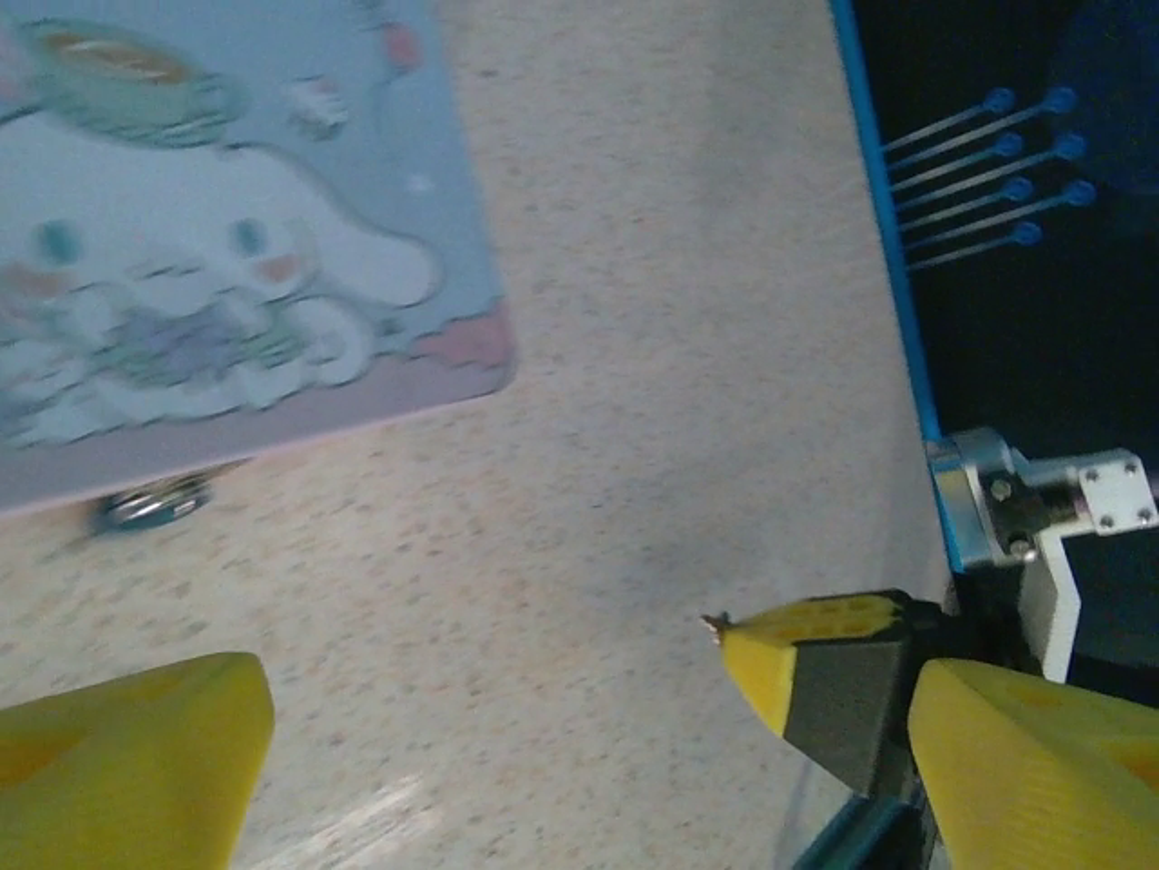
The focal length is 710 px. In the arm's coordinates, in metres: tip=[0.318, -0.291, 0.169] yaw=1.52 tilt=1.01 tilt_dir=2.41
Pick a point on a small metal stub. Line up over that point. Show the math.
Small metal stub: pixel (154, 504)
Where the gripper would land: (207, 641)
Offset right in the picture ≈ -0.026 m
Offset up in the picture ≈ 0.034 m
Picture right, in the arm's axes = (cos(yaw), sin(yaw)) = (cos(1.52), sin(1.52)) = (0.051, 0.999)
Picture up, in the arm's axes = (-sin(yaw), cos(yaw)) = (-0.999, 0.051)
Move = offset right * picture right + offset up * picture up = -0.026 * (0.051, 0.999) + 0.034 * (-0.999, 0.051) = (-0.035, -0.024) m
New position = tip + move = (0.318, -0.291) + (-0.035, -0.024) = (0.283, -0.315) m
Distance to move = sqrt((-0.035)^2 + (-0.024)^2) = 0.042 m
Lined up already (within 0.02 m)? 0.042 >= 0.02, so no
